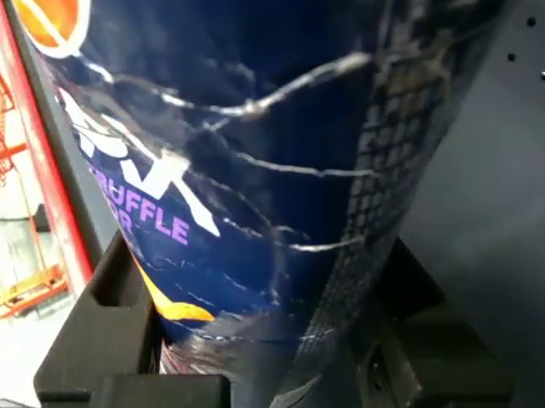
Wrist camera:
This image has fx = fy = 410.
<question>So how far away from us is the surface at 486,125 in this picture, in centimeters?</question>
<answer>around 30.5 centimeters</answer>
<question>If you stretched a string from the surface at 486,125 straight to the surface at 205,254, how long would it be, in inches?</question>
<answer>around 11.6 inches</answer>
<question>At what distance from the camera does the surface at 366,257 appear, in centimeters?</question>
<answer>around 7.0 centimeters</answer>
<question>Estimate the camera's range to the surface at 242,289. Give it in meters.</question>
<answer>around 0.069 meters</answer>
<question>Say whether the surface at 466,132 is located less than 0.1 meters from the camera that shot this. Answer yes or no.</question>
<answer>no</answer>
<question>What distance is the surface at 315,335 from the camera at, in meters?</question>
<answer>around 0.083 meters</answer>
